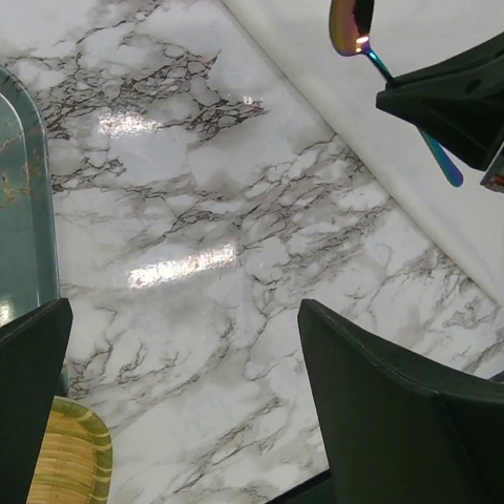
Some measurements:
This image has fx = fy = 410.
The lateral correction needed for the napkin near (408,200) is to the right.
The lateral correction needed for the spoon near (348,23) is to the right.
The spoon near (348,23) lies at roughly 21.7 centimetres from the camera.
The gripper's remaining advance to be level with the napkin near (408,200) is 22.2 centimetres.
